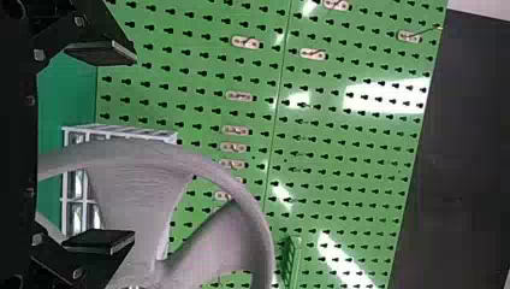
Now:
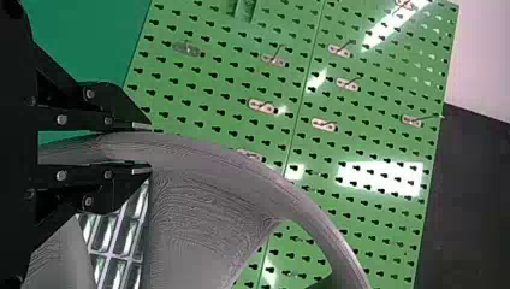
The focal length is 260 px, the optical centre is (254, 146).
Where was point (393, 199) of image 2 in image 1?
[388, 121]
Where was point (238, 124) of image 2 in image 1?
[224, 65]
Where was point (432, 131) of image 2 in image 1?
[431, 46]
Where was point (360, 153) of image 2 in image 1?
[353, 79]
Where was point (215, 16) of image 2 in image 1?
out of view
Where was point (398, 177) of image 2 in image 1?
[393, 99]
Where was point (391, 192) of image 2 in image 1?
[386, 114]
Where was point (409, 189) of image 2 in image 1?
[405, 110]
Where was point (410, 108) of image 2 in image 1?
[408, 22]
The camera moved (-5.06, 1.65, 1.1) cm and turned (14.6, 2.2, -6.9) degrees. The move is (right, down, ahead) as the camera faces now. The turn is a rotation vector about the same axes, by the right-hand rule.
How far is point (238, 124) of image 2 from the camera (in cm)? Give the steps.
In image 1: (224, 65)
Lens distortion: small
Corrected for the turn = (224, 65) rotated by (-14.6, -2.2, 6.9) degrees = (221, 130)
Disparity in x = 221 - 238 = -17 px
Pixels from centre = 221 - 254 = -33 px
Depth = (focal length * move right - pixels from centre * move ahead) / disparity = (260 * (-5.06) - (-33) * 1.1) / (-17) = (-1315.6 - (-36.3)) / (-17) = -1279.3 / (-17) = 75.3 cm
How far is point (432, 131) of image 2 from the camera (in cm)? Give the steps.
In image 1: (431, 46)
Lens distortion: small
Corrected for the turn = (431, 46) rotated by (-14.6, -2.2, 6.9) degrees = (414, 137)
Disparity in x = 414 - 432 = -18 px
Pixels from centre = 414 - 254 = 160 px
Depth = (focal length * move right - pixels from centre * move ahead) / disparity = (260 * (-5.06) - 160 * 1.1) / (-18) = (-1315.6 - 176) / (-18) = -1491.6 / (-18) = 82.9 cm
